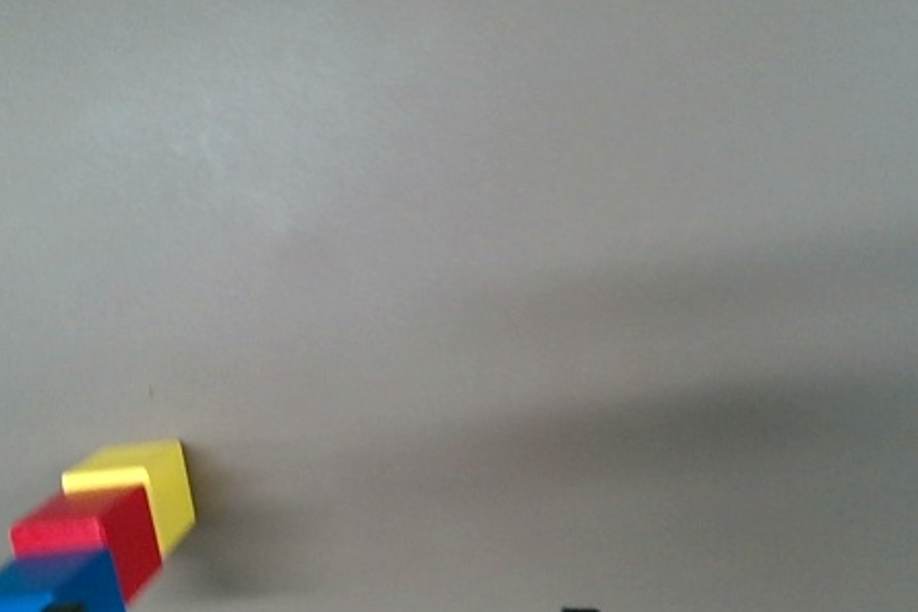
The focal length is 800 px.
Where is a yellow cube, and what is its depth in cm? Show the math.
Location: (154, 464)
Edge pixels: (97, 451), (192, 514)
Size in the image = √((192 - 97)² + (514 - 451)²) = 114 px
True size ≈ 6.4 cm
Depth = focal length · true size / size in the image = 800 · 6.4 / 114 = 44.9 cm
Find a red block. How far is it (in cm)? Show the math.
Location: (102, 519)
Edge pixels: (16, 556), (156, 541)
Size in the image = √((156 - 16)² + (556 - 541)²) = 141 px
True size ≈ 6.5 cm
Depth = focal length · true size / size in the image = 800 · 6.5 / 141 = 36.9 cm
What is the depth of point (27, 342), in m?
0.46
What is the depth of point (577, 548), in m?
0.44
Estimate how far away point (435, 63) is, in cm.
39.9
